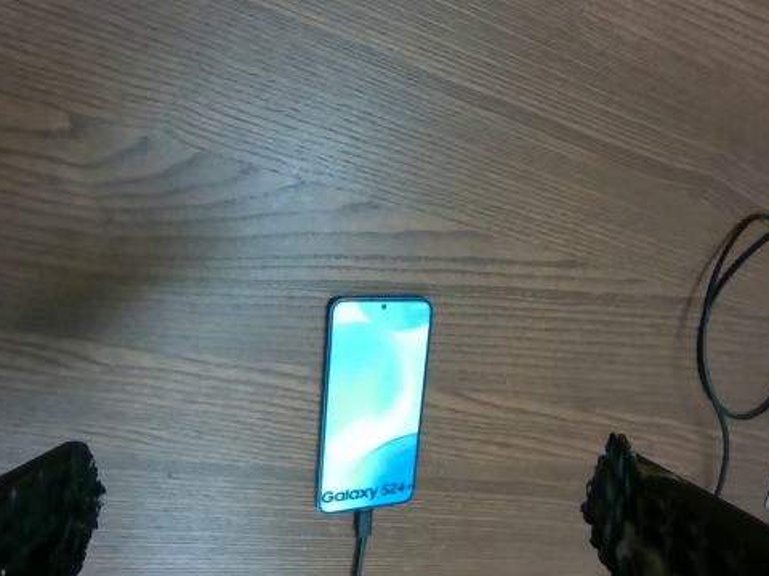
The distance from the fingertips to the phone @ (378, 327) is 0.262 m.
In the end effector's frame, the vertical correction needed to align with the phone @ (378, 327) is 0.108 m down.
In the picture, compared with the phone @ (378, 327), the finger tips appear lower.
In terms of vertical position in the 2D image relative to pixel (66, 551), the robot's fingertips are further up.
